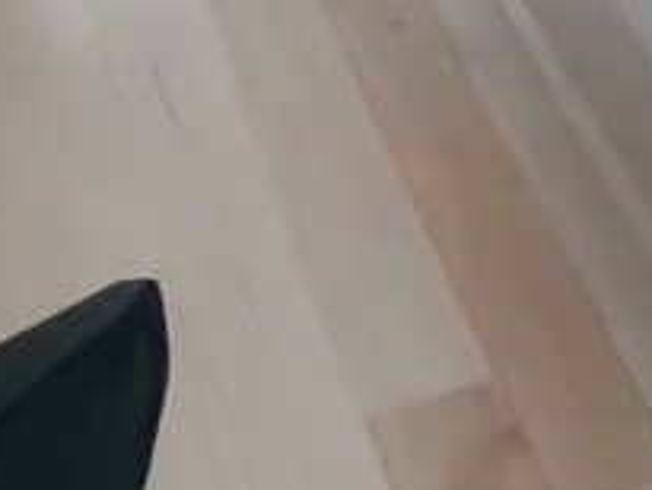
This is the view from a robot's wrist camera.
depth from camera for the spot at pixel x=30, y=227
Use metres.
Approximately 0.340 m.

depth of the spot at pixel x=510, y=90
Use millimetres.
Approximately 414 mm.

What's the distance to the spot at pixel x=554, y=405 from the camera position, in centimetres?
Approximately 33.0 cm.

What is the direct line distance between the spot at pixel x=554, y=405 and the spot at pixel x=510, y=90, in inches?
Approximately 5.6 in.

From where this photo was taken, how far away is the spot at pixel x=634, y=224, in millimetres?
Approximately 382 mm.

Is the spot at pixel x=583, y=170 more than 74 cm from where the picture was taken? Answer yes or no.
No.

